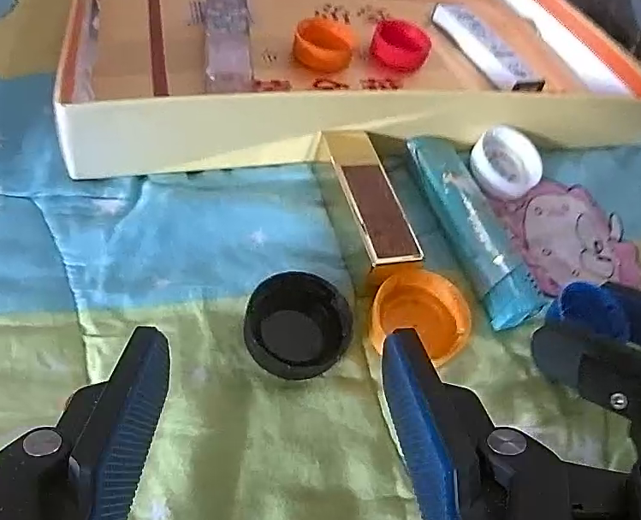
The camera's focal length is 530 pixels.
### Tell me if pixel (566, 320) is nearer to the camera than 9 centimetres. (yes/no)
no

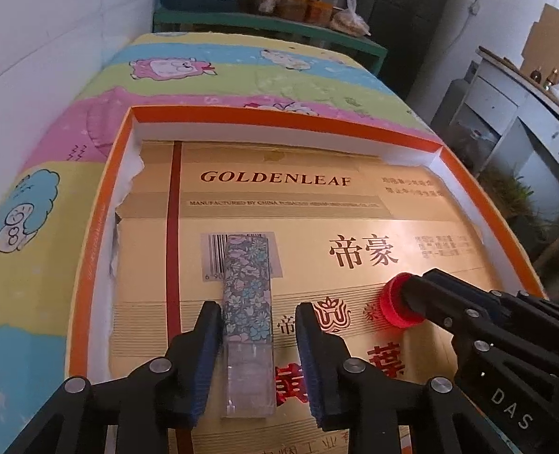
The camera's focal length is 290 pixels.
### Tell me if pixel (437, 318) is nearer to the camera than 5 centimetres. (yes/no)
no

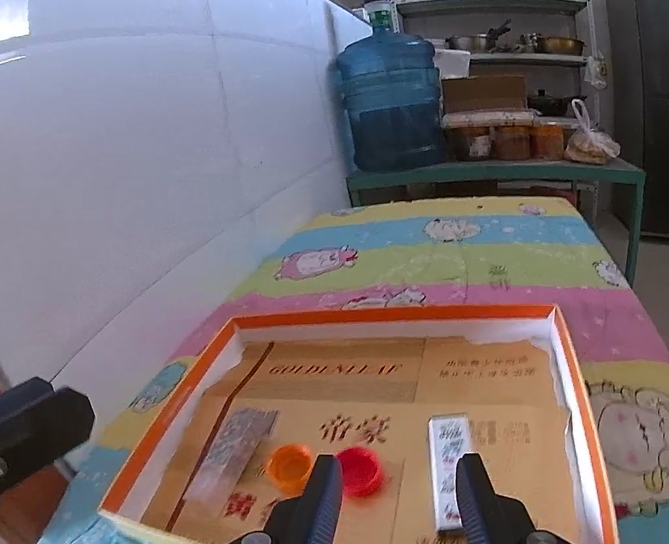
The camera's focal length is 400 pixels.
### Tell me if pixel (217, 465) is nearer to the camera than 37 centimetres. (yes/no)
yes

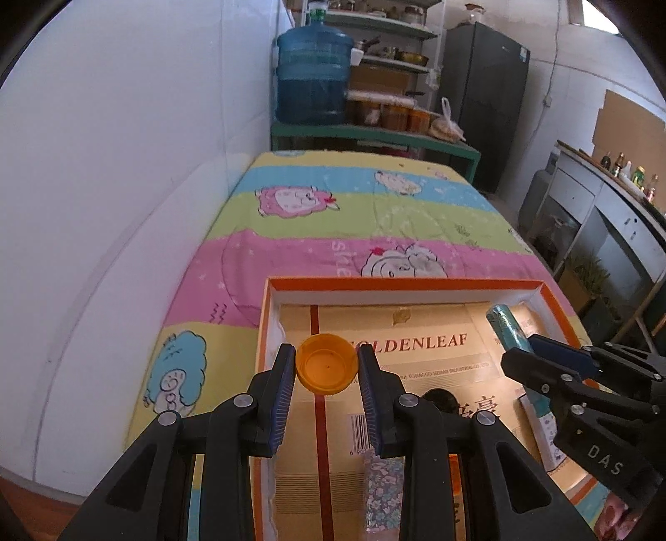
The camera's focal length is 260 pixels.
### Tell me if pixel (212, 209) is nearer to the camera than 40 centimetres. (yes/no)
yes

